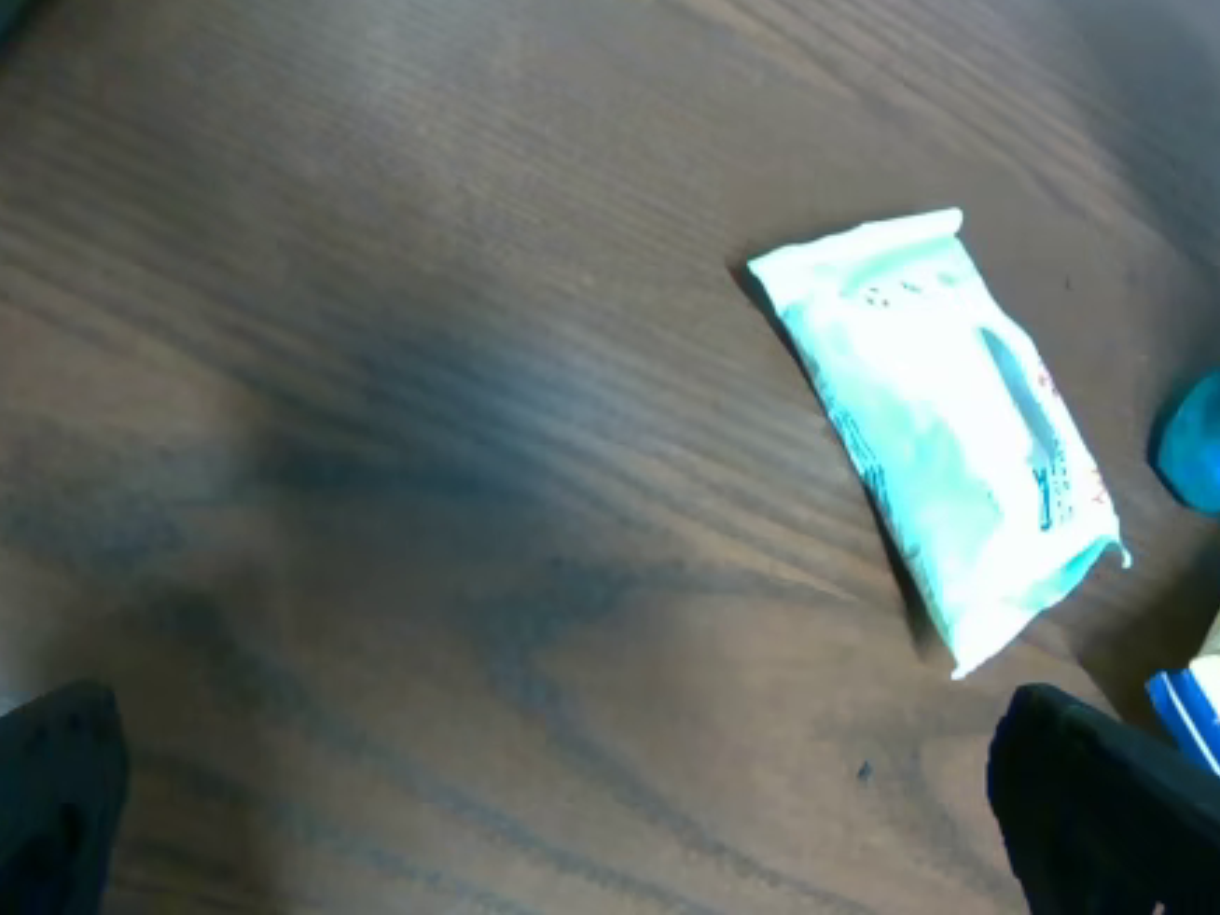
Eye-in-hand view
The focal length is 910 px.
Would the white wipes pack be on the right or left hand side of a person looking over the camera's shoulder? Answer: right
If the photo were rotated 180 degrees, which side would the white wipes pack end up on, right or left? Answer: left
